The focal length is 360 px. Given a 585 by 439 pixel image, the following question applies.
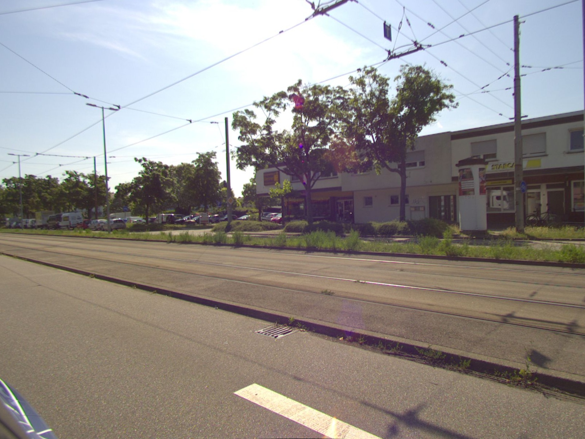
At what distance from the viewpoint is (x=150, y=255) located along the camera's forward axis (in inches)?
596

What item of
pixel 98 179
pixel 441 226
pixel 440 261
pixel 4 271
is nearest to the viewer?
pixel 440 261

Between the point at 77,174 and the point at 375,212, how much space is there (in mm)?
51644

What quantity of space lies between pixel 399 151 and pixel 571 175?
1220 cm

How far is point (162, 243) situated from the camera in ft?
70.5

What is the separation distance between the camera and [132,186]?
49.5 metres

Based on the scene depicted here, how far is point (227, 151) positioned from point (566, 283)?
30.9 meters

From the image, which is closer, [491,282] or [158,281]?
[491,282]

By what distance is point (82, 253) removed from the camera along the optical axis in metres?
17.4

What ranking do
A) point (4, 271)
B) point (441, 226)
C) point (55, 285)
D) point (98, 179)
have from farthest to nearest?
1. point (98, 179)
2. point (441, 226)
3. point (4, 271)
4. point (55, 285)

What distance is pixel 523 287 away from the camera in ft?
21.6

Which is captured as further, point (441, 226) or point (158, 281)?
point (441, 226)

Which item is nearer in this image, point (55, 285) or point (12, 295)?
point (12, 295)

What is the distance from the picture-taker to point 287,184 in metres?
38.6

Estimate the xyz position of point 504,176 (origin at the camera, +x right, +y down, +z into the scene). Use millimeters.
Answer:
(14572, -2885, 24575)

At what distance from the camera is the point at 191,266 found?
1137 centimetres

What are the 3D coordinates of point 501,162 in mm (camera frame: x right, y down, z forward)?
(14410, -3829, 24632)

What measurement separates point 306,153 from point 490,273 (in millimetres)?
21105

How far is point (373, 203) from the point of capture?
3368cm

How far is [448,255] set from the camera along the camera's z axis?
410 inches

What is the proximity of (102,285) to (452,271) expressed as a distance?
841 centimetres

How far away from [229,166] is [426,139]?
58.4 feet

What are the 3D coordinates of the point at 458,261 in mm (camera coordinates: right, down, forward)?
(4624, 1132, 10001)
